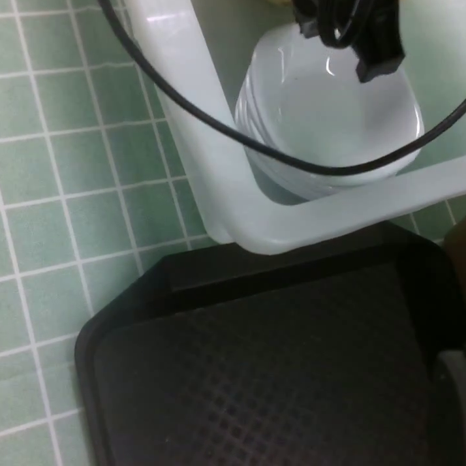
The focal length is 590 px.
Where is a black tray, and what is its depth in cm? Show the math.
Pixel: (255, 359)
Endpoints: (76, 344), (463, 344)
Apparent size = 463 − 76 = 387 px
Physical size ≈ 30.0 cm
Distance = focal length × physical size / apparent size = 590 × 30.0 / 387 = 45.7 cm
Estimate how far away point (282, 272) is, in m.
0.432
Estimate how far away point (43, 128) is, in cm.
42.6
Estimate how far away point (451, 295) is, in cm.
48.1
